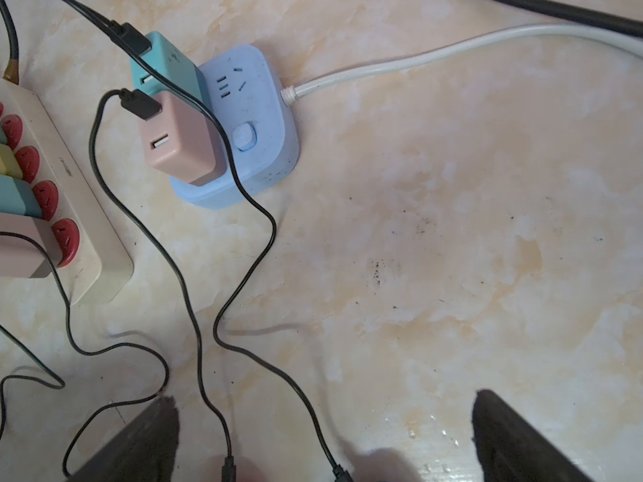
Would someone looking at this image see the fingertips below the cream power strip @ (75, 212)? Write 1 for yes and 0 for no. 1
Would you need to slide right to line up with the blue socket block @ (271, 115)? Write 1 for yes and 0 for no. 0
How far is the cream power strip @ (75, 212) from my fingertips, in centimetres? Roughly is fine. around 28 centimetres
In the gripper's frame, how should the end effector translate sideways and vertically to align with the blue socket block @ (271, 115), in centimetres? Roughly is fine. 4 centimetres to the left / 5 centimetres up
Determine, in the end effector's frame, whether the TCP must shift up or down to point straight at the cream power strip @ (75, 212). down
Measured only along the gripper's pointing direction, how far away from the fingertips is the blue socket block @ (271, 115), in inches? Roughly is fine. around 7 inches
